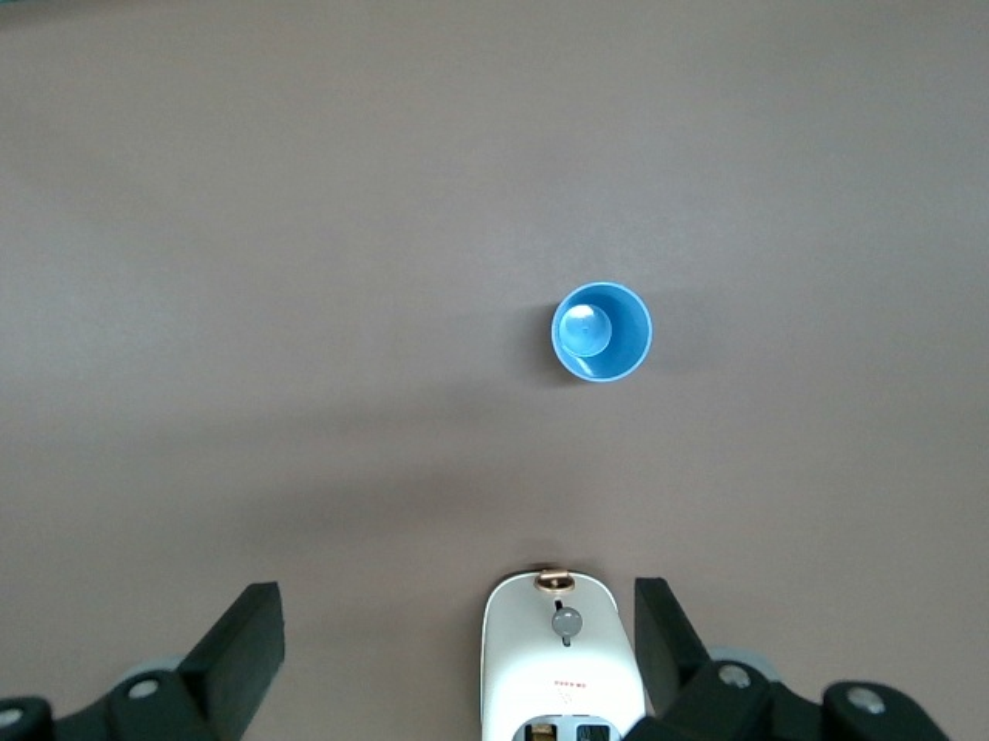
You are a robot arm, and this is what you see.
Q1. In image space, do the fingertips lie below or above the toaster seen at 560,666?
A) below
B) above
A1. B) above

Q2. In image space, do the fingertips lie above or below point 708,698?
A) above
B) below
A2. A) above

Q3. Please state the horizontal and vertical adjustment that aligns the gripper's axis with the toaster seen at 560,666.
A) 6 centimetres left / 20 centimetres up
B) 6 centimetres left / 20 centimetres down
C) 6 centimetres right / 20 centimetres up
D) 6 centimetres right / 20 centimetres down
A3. D) 6 centimetres right / 20 centimetres down

